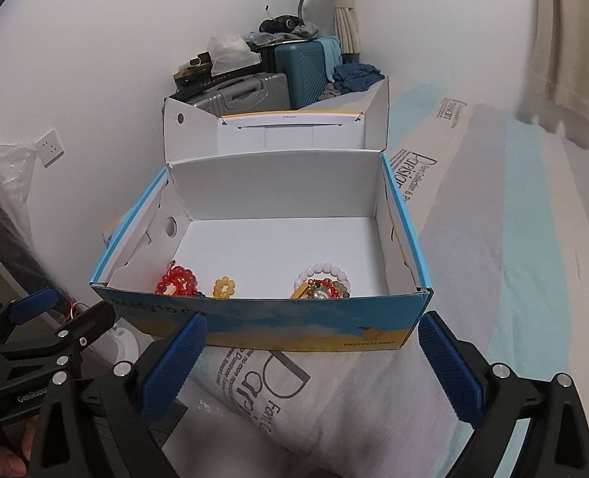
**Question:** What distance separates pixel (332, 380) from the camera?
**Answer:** Approx. 248 mm.

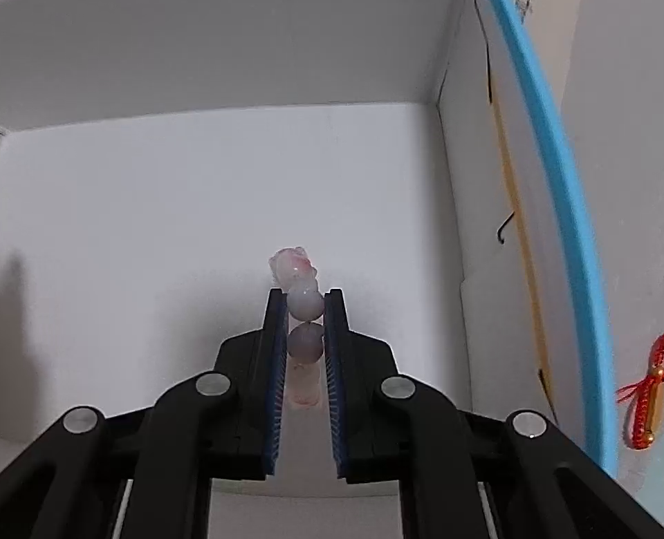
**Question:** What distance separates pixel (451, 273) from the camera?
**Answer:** Approx. 217 mm.

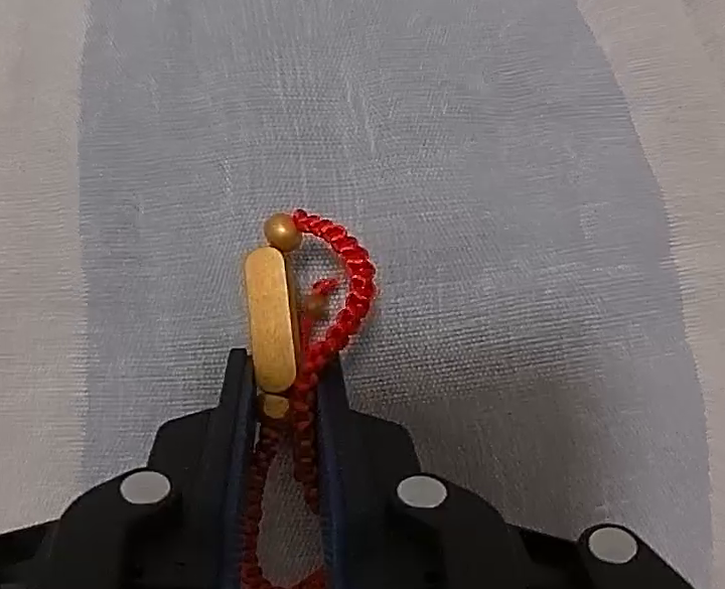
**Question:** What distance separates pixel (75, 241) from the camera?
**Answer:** Approx. 142 mm.

